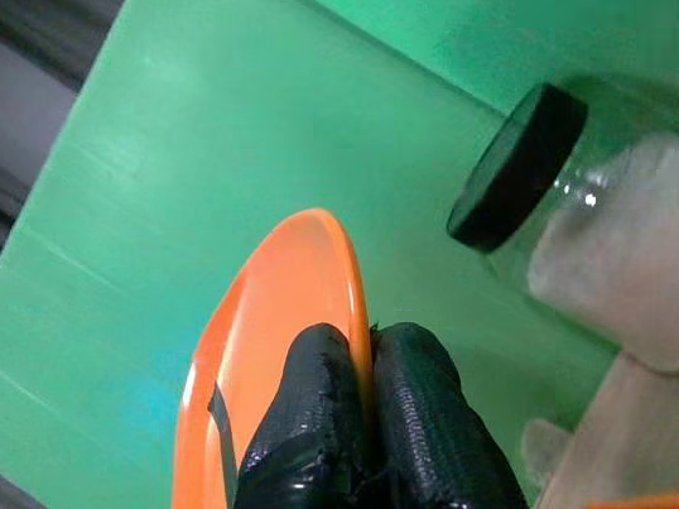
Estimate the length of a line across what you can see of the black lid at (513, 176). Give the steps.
Actual size ≈ 8.9 cm
Opposite edges: (470, 245), (565, 93)
Apparent size = √((565 - 470)² + (245 - 93)²) = 179 px
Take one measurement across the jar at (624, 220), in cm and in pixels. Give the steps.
Actual size ≈ 10.5 cm
Opposite edges: (567, 314), (677, 134)
Apparent size = √((677 - 567)² + (314 - 134)²) = 211 px
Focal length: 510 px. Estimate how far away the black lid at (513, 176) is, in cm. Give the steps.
Distance from the camera = focal length × actual size / apparent size = 510 × 8.9 / 179 = 25.4 cm
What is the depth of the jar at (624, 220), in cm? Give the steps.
Distance from the camera = focal length × actual size / apparent size = 510 × 10.5 / 211 = 25.4 cm
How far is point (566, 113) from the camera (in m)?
0.25
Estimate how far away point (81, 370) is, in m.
0.44
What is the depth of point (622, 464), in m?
0.30
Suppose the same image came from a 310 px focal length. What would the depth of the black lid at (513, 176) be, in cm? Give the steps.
Distance from the camera = focal length × actual size / apparent size = 310 × 8.9 / 179 = 15.4 cm
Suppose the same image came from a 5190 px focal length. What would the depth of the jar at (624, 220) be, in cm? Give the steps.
Distance from the camera = focal length × actual size / apparent size = 5190 × 10.5 / 211 = 258.3 cm
